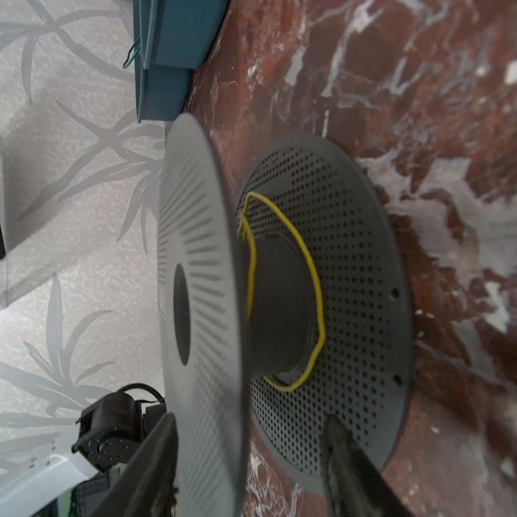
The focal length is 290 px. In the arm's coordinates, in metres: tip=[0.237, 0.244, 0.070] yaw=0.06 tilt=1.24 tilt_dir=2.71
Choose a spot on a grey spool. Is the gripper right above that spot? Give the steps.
Grey spool: at (357, 386)
Going straight down, the gripper lands at: (379, 394)
Error right in the image ≈ -0.012 m
Error up in the image ≈ -0.001 m
Image right, in the arm's axes = (cos(yaw), sin(yaw)) = (cos(0.06), sin(0.06)) = (0.998, 0.060)
Image up, in the arm's axes = (-sin(yaw), cos(yaw)) = (-0.060, 0.998)
Move = error right × image right + error up × image up = -0.012 × (0.998, 0.060) + (-0.001) × (-0.060, 0.998) = (-0.012, -0.002) m
Goal = tip + move = (0.237, 0.244) + (-0.012, -0.002) = (0.225, 0.242) m
Length of the move = √((-0.012)² + (-0.002)²) = 0.012 m
Lined up (within 0.02 m)? 0.012 < 0.02, so yes
